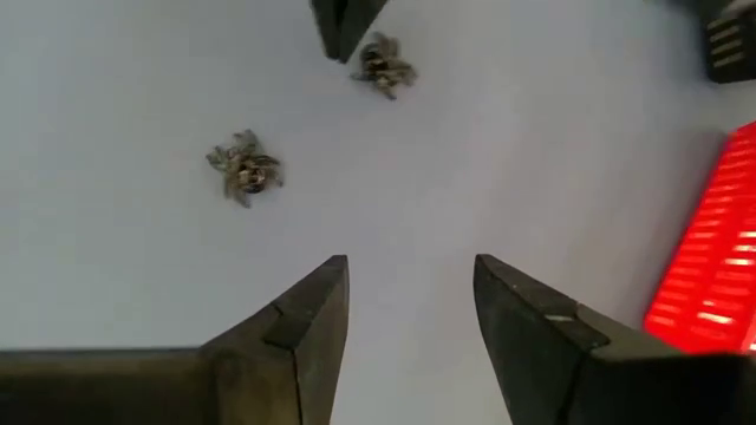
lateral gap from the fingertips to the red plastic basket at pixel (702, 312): 14 centimetres right
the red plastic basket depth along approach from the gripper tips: 5 centimetres
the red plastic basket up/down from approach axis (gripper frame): 5 centimetres down
